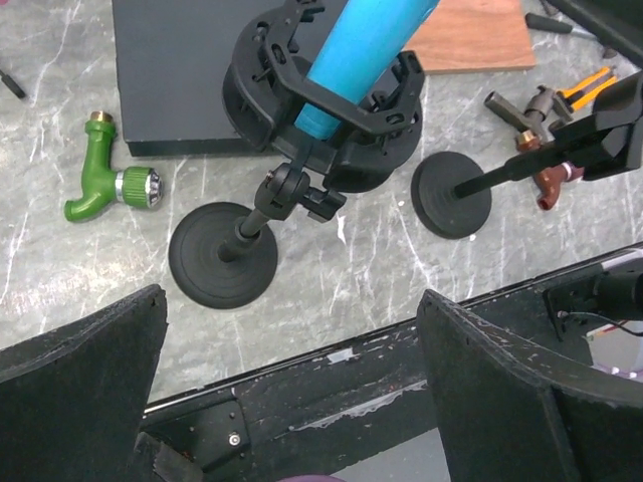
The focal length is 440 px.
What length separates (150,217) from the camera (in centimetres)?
42.9

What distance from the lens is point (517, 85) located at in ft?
2.02

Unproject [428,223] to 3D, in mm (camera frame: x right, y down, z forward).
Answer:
(128, -21, 526)

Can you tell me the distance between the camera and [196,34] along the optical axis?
1.351ft

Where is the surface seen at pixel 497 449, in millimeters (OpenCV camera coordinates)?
(35, 41, 86)

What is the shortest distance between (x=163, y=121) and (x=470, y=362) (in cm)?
36.7

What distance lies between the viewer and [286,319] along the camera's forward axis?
460 mm

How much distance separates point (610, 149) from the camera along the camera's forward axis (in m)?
0.32

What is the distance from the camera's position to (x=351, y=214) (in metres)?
0.50

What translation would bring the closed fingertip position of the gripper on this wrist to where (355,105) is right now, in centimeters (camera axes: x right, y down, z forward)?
(2.6, -8.2, 5.6)

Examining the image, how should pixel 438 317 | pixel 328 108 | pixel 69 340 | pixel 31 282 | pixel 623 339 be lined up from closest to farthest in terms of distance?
pixel 69 340 < pixel 438 317 < pixel 328 108 < pixel 31 282 < pixel 623 339

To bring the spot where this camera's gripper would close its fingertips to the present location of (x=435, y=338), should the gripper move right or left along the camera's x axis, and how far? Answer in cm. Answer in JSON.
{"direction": "right", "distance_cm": 4.3}

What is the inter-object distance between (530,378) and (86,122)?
44.0 cm

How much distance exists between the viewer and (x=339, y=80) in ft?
0.69

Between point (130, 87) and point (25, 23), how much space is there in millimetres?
143

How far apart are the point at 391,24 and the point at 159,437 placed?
1.274 feet

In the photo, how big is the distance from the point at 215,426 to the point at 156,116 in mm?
298

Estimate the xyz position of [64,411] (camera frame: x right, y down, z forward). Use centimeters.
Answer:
(-5.2, 3.5, 8.5)

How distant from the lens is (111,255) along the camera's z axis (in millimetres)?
412

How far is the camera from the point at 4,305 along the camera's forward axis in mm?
378

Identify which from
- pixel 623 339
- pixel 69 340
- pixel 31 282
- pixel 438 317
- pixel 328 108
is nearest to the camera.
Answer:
pixel 69 340

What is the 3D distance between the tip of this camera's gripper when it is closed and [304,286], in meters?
0.33

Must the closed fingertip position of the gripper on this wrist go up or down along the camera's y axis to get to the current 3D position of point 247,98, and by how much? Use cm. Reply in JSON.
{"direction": "up", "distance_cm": 8.4}

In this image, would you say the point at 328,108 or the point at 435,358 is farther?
the point at 328,108

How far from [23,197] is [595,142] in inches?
19.28

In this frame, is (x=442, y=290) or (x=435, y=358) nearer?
(x=435, y=358)

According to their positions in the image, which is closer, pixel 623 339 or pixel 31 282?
pixel 31 282
